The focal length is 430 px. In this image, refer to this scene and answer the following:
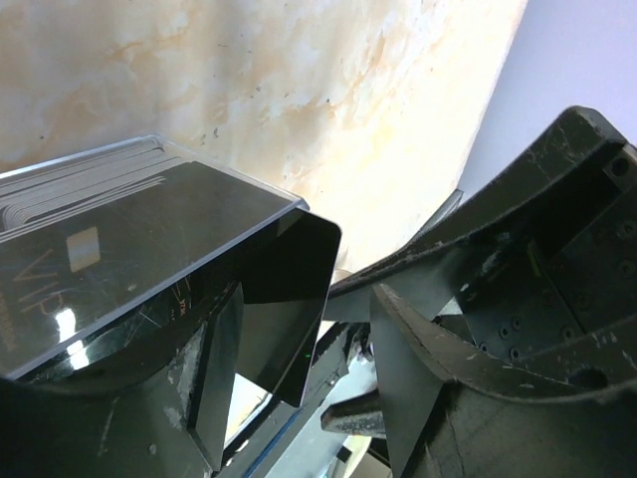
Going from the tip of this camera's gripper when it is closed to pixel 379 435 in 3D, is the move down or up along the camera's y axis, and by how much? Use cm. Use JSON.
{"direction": "down", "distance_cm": 4.6}

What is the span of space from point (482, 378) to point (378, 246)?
39.6 centimetres

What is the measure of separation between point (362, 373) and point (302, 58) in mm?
563

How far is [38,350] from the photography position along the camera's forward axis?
72 millimetres

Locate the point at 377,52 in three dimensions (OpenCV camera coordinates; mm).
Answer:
(36, -113, 261)

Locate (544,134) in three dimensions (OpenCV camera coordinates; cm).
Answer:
(7.7, -3.6, 14.9)

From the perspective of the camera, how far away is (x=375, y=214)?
0.409m

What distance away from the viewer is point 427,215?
622 millimetres

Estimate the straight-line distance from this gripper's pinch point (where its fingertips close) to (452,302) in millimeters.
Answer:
78

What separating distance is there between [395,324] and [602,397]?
0.222ft

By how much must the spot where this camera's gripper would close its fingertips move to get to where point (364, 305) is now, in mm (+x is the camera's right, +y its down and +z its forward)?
(24, 7, 26)

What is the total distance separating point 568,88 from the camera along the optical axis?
640 mm

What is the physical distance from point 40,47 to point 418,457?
0.419ft

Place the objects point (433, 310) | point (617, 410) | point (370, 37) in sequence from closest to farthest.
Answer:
point (617, 410)
point (433, 310)
point (370, 37)

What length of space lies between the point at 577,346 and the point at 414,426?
0.064m

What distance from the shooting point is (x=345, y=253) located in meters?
0.381

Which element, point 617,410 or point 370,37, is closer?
point 617,410

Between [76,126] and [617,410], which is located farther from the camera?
[76,126]

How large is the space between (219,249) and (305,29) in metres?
0.132

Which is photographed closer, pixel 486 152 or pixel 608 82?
pixel 608 82

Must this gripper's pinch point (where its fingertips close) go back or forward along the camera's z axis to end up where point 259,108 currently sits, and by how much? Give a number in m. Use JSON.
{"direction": "forward", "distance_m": 0.038}

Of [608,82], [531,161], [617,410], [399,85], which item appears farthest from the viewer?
[608,82]

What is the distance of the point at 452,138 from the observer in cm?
53.9

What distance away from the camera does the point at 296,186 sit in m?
0.249

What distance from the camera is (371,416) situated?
0.137m

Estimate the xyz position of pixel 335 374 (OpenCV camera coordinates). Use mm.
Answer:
(21, 172, 544)

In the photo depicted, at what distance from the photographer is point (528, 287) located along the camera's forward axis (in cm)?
16.8
